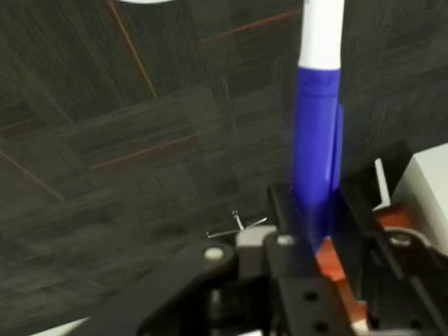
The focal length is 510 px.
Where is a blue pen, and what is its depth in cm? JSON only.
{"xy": [318, 108], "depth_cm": 14.5}
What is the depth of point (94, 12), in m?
1.447
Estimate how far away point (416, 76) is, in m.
2.396
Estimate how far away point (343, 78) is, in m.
2.235
